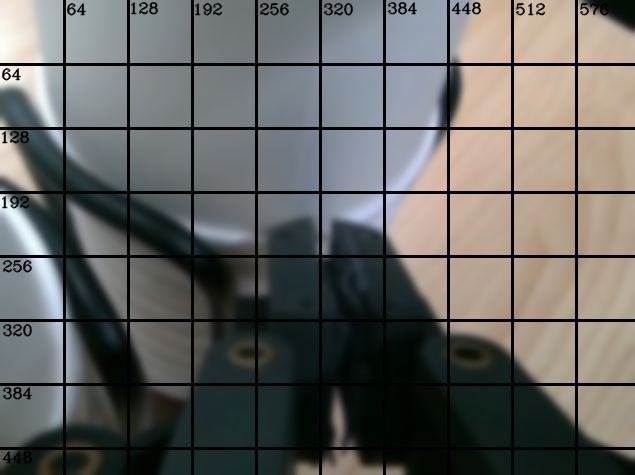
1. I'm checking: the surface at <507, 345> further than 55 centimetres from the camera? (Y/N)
N
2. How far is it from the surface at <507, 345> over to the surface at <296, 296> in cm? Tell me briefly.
roughly 19.2 centimetres
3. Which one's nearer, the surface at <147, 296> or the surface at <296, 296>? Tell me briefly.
The surface at <296, 296>.
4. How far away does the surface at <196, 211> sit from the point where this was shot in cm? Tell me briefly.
It's 9.6 centimetres away.
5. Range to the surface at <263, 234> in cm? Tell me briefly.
About 10.1 centimetres from the camera.
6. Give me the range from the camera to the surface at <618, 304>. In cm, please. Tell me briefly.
That's 27.3 centimetres.
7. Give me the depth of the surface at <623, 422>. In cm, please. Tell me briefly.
Somewhere near 24.0 centimetres.
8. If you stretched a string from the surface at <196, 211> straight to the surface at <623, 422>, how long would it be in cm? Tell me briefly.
It comes to 22.1 centimetres.
